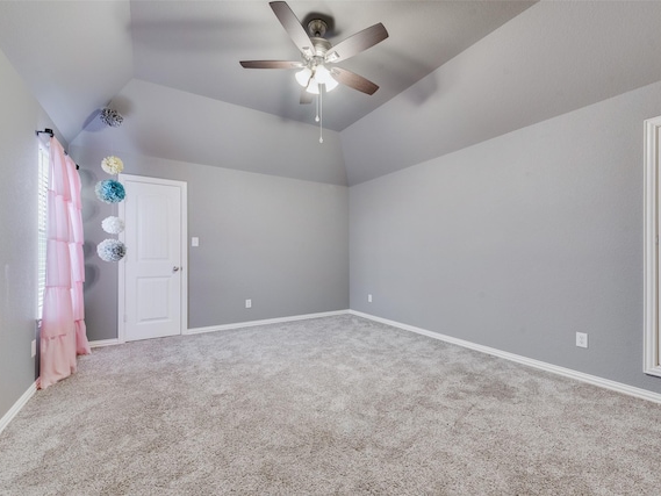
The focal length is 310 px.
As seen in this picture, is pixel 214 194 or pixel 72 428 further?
pixel 214 194

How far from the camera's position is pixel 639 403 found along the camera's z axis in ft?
7.12

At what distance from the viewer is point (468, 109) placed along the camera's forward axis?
316cm

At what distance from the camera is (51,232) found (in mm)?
2535

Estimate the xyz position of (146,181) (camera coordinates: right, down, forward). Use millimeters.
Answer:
(-2333, -842, 3953)

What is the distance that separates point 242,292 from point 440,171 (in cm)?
324

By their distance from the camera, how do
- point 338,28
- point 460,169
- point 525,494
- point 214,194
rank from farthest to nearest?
point 214,194, point 460,169, point 338,28, point 525,494

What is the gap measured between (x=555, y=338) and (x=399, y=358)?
4.73ft

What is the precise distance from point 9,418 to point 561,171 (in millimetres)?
4560

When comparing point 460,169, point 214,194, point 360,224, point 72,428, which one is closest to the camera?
point 72,428

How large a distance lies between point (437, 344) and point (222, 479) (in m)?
2.81

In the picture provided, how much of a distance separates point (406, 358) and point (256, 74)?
10.7 feet

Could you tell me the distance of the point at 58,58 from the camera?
2.22 metres

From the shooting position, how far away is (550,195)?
283cm

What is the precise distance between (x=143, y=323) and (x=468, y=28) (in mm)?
4631

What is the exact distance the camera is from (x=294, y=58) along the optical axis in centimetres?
285

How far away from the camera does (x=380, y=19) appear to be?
233cm

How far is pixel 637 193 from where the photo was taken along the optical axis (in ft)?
7.58

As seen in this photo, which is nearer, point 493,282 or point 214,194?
point 493,282

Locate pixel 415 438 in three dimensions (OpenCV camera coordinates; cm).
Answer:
(50, 111, 178)

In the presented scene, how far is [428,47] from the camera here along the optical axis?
8.60ft

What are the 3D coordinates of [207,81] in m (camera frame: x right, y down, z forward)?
(-1.28, -1.74, 3.24)

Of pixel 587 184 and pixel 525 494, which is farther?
pixel 587 184
